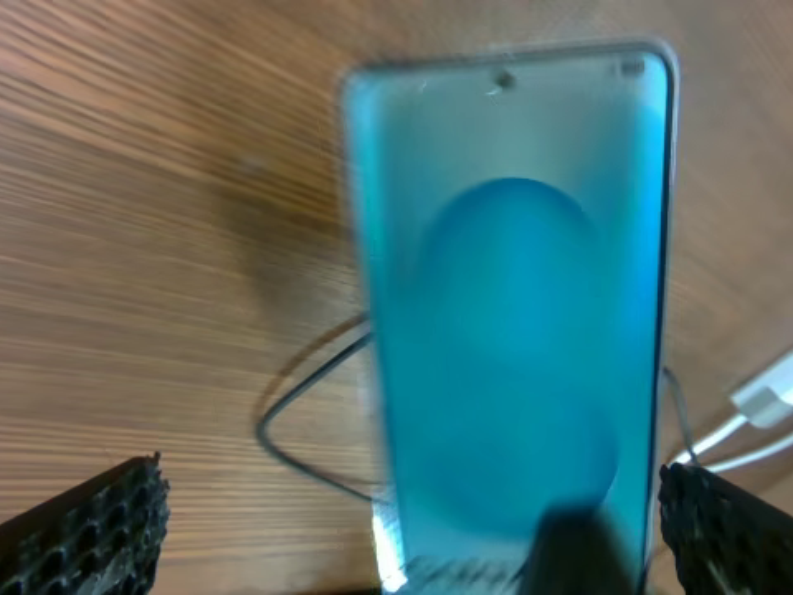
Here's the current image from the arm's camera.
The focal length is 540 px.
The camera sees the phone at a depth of twelve centimetres.
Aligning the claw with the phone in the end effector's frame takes three centimetres right and four centimetres up.
